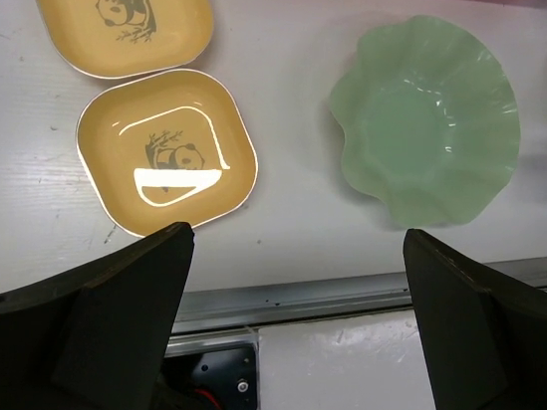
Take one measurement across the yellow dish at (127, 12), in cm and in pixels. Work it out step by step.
Physical size ≈ 14.6 cm
Opposite edges: (42, 12), (211, 12)
Size in pixels = 211 - 42 = 169 px
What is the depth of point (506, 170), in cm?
44.1
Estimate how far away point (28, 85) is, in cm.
35.4
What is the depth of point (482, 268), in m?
0.10
